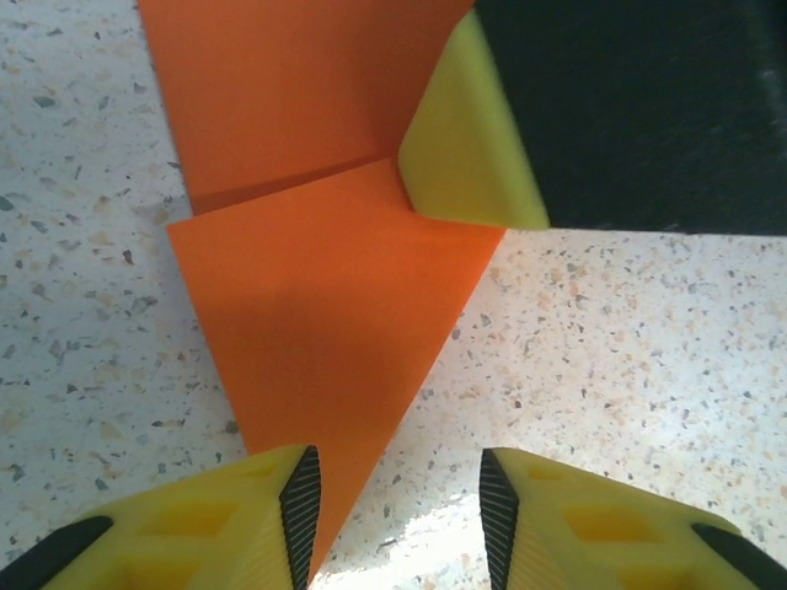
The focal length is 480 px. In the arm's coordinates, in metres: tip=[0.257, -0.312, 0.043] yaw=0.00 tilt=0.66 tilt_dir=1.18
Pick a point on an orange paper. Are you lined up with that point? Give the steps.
Orange paper: at (328, 291)
Going straight down, the gripper lands at: (366, 443)
Error right in the picture: about -0.011 m
Error up in the picture: about 0.038 m
Picture right, in the arm's axes = (cos(yaw), sin(yaw)) = (cos(0.00), sin(0.00)) = (1.000, 0.000)
Picture up, in the arm's axes = (-sin(yaw), cos(yaw)) = (0.000, 1.000)
Move = error right * picture right + error up * picture up = -0.011 * (1.000, 0.000) + 0.038 * (0.000, 1.000) = (-0.011, 0.038) m
Goal = tip + move = (0.257, -0.312) + (-0.011, 0.038) = (0.246, -0.274) m
Distance to move = sqrt((-0.011)^2 + 0.038^2) = 0.040 m
Lined up (within 0.02 m)? 0.040 >= 0.02, so no
